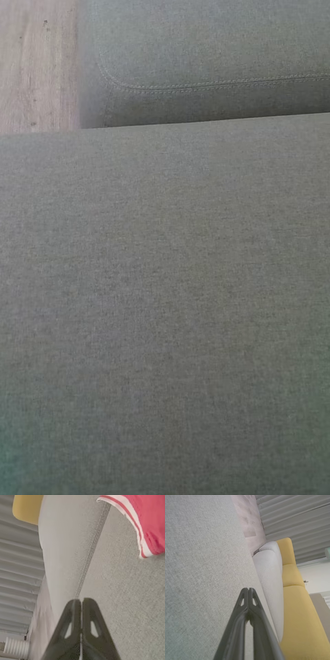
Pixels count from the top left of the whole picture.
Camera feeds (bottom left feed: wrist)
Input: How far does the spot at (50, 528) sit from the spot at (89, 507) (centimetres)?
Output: approx. 71 cm
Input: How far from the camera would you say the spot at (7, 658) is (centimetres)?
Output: approx. 318 cm
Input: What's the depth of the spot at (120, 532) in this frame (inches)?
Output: approx. 13 in
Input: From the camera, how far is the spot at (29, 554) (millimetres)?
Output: approx. 3877 mm
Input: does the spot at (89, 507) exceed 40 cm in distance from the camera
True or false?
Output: true
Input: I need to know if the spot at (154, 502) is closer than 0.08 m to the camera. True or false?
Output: false
